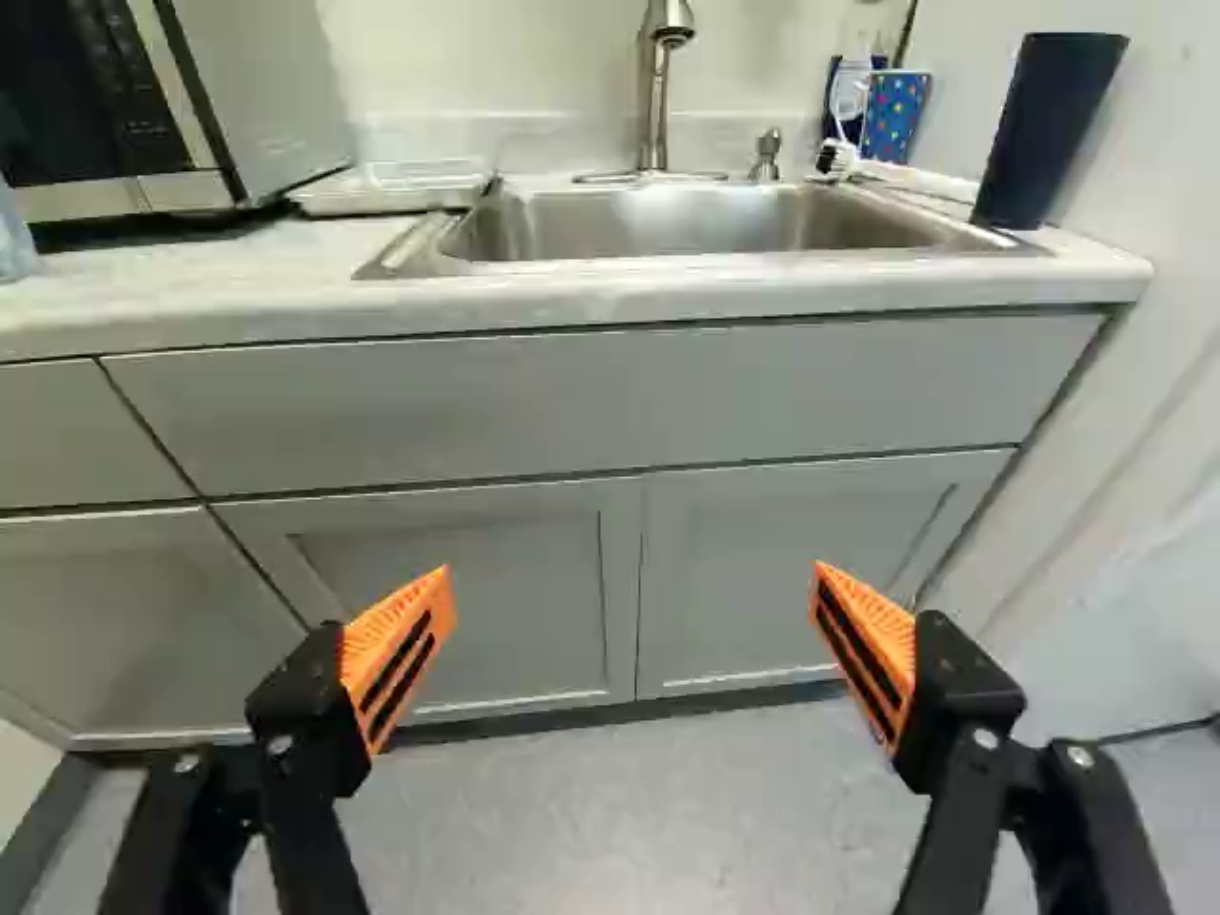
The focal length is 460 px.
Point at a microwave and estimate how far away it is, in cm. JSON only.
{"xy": [142, 105], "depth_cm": 39.9}
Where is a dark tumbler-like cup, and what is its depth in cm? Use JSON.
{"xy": [1064, 67], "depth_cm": 39.3}
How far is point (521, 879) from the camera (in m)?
0.70
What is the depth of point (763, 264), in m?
0.40
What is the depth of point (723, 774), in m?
0.81
